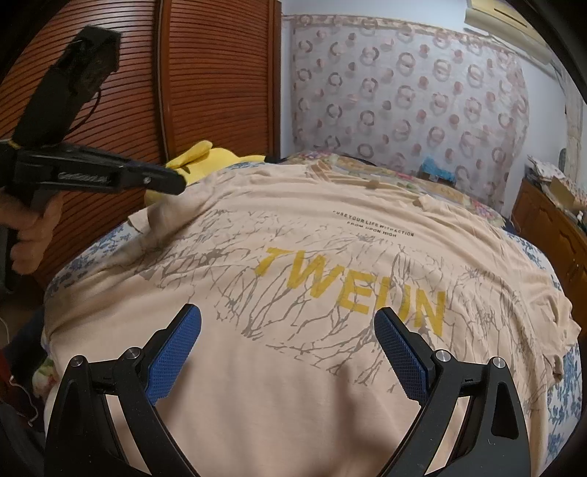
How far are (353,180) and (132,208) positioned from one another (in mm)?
788

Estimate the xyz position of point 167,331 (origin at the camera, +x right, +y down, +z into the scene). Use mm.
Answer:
(-53, 39, 84)

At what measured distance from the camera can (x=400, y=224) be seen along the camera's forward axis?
0.845 feet

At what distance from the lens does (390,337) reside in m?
0.091

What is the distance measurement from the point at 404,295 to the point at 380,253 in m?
0.056

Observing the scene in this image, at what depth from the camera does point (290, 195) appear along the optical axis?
318 mm

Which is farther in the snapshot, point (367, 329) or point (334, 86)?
point (334, 86)

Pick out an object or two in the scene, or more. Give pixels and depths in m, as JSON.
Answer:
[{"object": "plush toy", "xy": [208, 154], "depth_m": 0.754}]

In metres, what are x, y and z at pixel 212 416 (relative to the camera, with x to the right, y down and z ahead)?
(-0.042, 0.099, 0.095)

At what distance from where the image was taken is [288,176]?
0.376 m

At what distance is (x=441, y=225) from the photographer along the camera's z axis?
0.831ft

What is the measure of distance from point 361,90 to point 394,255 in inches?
79.25

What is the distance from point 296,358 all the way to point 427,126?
82.17 inches

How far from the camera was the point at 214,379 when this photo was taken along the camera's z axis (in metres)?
0.115

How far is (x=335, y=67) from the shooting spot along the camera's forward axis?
1562 millimetres

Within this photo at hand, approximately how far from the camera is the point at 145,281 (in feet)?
0.594

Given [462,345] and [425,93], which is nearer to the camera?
[462,345]

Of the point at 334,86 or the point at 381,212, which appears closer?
the point at 381,212
